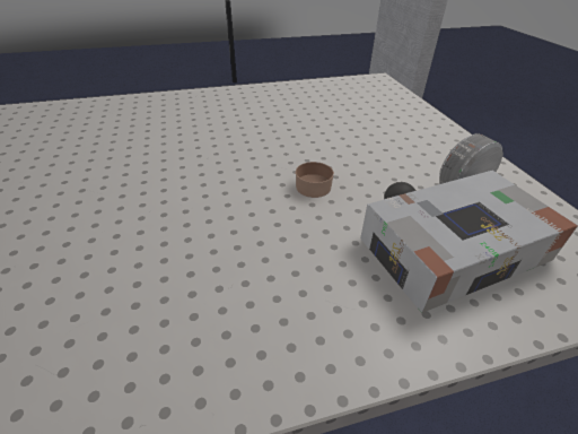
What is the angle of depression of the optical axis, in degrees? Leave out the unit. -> 40
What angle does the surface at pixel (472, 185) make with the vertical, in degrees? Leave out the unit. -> 90
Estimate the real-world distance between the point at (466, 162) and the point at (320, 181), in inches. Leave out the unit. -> 7.6
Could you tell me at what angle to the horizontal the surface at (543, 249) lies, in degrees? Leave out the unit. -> 90
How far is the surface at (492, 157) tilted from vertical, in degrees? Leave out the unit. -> 0
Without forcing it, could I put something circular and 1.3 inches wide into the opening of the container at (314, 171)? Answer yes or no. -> yes
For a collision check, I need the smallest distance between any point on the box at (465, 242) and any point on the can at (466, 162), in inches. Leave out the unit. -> 0.3
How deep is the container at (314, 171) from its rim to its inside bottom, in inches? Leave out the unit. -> 0.8
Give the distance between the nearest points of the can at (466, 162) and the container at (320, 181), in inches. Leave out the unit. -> 5.6
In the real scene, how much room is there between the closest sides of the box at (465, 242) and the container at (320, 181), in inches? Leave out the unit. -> 3.6
